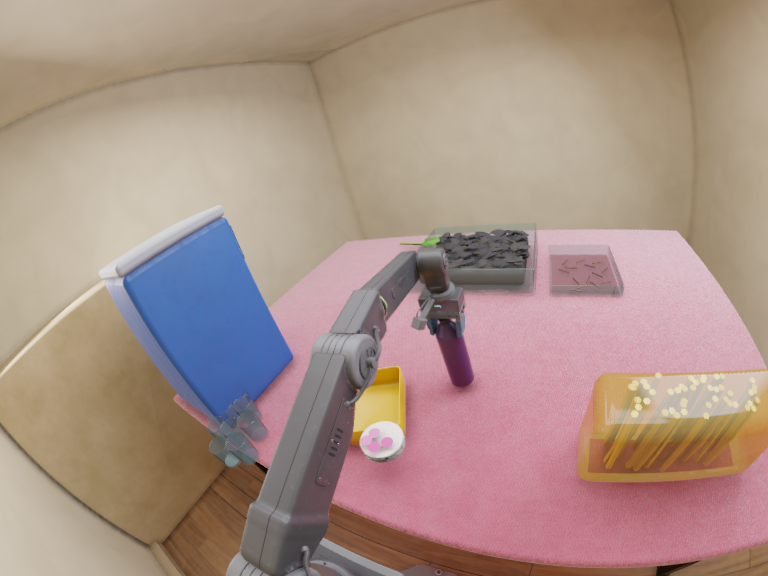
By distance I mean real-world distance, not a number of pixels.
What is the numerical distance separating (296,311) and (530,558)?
138.0 centimetres

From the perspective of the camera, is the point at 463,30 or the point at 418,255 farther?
the point at 463,30

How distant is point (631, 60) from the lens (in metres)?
1.50

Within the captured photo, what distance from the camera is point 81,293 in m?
1.23

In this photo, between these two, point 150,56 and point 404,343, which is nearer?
point 404,343

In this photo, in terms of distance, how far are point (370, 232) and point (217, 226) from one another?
119.68 inches

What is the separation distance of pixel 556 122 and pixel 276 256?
286.9 centimetres

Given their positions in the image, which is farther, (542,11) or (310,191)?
(310,191)

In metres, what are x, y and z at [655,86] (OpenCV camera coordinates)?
(2.385, -1.770, 1.501)

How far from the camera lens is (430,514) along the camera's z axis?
0.52 m

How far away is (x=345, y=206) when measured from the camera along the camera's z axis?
3.58 metres

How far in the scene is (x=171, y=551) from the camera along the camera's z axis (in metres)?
0.98

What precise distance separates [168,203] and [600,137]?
11.783ft

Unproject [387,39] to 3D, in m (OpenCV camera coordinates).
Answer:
(0.035, -2.495, 2.372)

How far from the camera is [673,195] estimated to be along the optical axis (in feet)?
6.27

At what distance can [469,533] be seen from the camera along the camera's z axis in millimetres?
460

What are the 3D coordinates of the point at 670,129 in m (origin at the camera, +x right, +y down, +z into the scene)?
(2.590, -1.433, 1.627)

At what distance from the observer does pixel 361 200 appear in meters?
3.61

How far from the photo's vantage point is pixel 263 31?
162.9cm

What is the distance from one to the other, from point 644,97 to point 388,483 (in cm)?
328.6

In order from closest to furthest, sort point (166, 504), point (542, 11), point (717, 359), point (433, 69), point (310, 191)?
point (717, 359) < point (166, 504) < point (542, 11) < point (433, 69) < point (310, 191)

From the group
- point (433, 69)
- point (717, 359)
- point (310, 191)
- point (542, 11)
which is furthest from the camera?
point (310, 191)

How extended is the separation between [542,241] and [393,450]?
1296 millimetres
